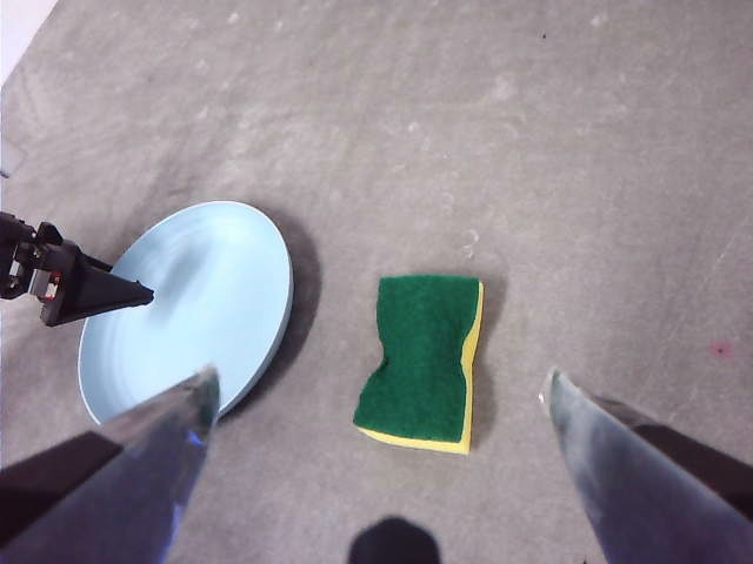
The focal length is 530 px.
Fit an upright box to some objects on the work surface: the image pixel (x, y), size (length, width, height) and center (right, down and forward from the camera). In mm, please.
green yellow sponge: [420, 393]; [101, 66, 37]; [31, 50, 326] mm

